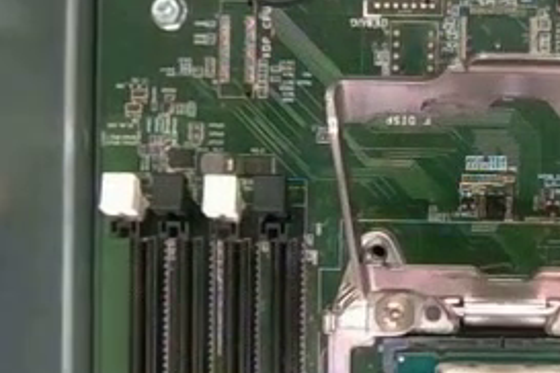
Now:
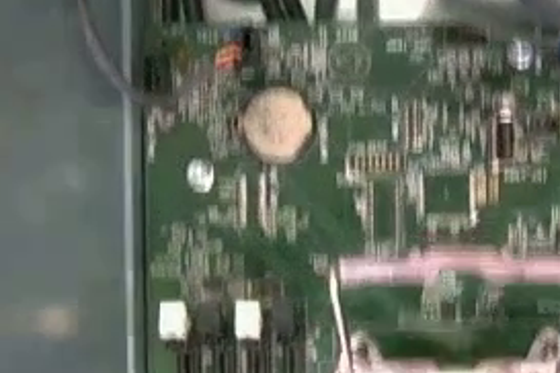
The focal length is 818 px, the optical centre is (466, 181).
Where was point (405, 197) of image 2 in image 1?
[441, 48]
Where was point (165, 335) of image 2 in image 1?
[109, 211]
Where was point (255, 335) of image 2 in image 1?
[231, 216]
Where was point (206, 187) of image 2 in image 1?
[175, 26]
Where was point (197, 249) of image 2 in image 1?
[163, 112]
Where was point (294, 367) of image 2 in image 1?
[286, 271]
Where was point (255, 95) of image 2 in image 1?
out of view
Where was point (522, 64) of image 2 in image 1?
out of view
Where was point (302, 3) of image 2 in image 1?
out of view
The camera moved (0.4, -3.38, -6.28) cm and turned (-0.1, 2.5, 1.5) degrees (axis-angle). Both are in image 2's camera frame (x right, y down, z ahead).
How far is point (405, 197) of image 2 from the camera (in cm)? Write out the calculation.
In image 1: (441, 48)
Lens distortion: small
Without the rotation = (441, 48) rotated by (0.1, -2.5, -1.5) degrees = (402, 47)
Disparity in y = 47 - 197 = -150 px
Pixels from centre = 47 - 181 = -134 px
Depth = (focal length * move down - pixels from centre * move ahead) / disparity = (818 * (-3.38) - (-134) * (-6.28)) / (-150) = (-2764.84 - 841.52) / (-150) = -3606.36 / (-150) = 24.0 cm
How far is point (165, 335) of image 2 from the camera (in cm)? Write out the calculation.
In image 1: (109, 211)
Lens distortion: small
Without the rotation = (109, 211) rotated by (0.1, -2.5, -1.5) degrees = (67, 220)
Disparity in y = 220 - 335 = -115 px
Pixels from centre = 220 - 181 = 39 px
Depth = (focal length * move down - pixels from centre * move ahead) / disparity = (818 * (-3.38) - 39 * (-6.28)) / (-115) = (-2764.84 - (-244.92)) / (-115) = -2519.92 / (-115) = 21.9 cm
